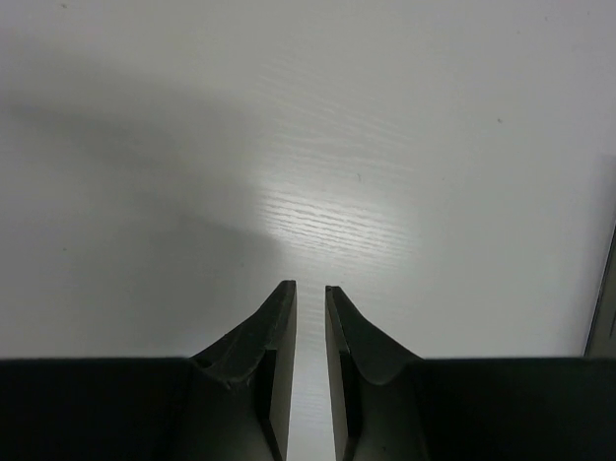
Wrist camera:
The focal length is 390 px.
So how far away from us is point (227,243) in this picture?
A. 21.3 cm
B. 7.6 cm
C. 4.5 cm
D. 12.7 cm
A.

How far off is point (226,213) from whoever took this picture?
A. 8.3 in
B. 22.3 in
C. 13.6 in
A.

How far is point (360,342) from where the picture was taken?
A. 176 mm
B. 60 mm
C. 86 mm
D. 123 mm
C.

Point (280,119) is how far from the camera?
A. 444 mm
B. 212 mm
B.

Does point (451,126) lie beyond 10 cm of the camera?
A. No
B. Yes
B.

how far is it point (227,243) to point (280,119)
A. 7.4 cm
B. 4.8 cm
A.

